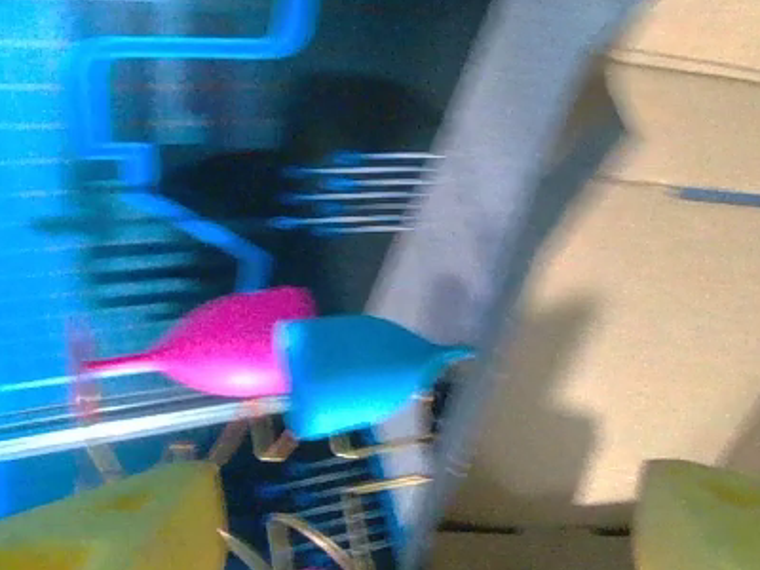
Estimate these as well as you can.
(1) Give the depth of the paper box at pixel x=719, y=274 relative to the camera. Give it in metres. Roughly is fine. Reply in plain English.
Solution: I'd estimate 0.26 m.
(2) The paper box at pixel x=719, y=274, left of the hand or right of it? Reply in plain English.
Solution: Right, no doubt.
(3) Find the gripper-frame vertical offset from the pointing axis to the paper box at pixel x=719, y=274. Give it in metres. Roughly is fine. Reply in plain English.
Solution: It's 0.06 m down.
